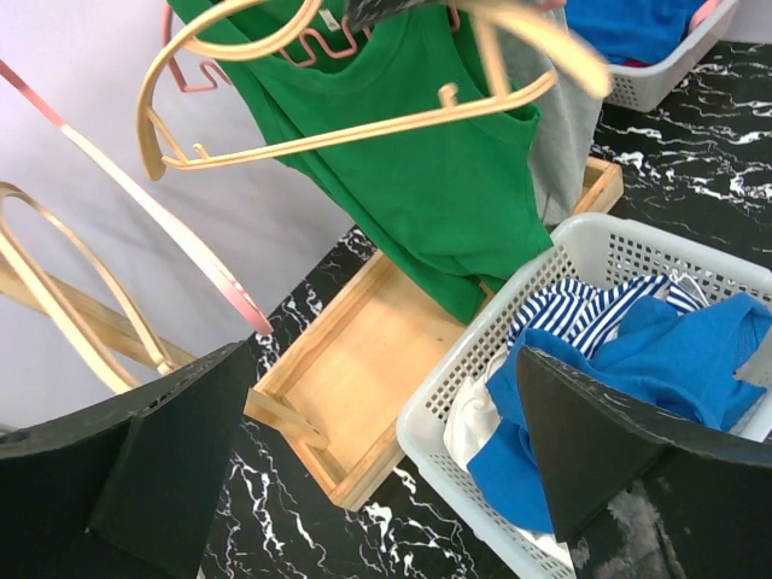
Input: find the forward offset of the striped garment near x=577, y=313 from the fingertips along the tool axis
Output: Measured along the approach axis, the fingertips are short of the striped garment near x=577, y=313 by 212 millimetres.
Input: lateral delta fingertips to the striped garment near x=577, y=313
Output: The lateral offset of the striped garment near x=577, y=313 from the gripper fingertips is 192 millimetres to the right.
